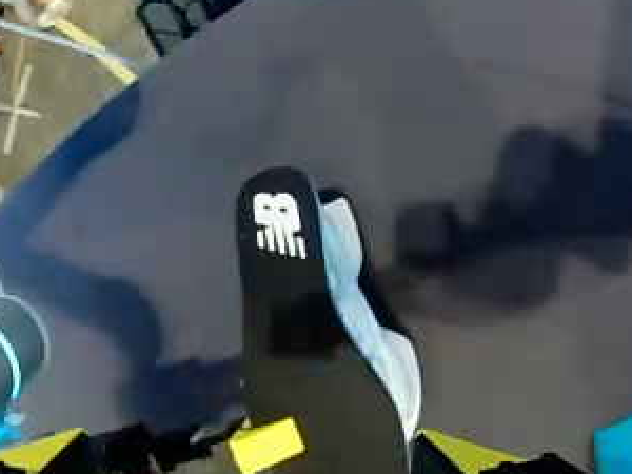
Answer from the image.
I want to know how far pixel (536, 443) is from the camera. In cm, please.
Roughly 42.0 centimetres.
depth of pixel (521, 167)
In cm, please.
Roughly 42.8 centimetres.
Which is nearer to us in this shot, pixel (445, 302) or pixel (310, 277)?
Pixel (310, 277).
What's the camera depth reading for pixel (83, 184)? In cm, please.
Roughly 61.6 centimetres.
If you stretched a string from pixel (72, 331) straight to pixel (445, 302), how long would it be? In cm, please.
Roughly 56.6 centimetres.
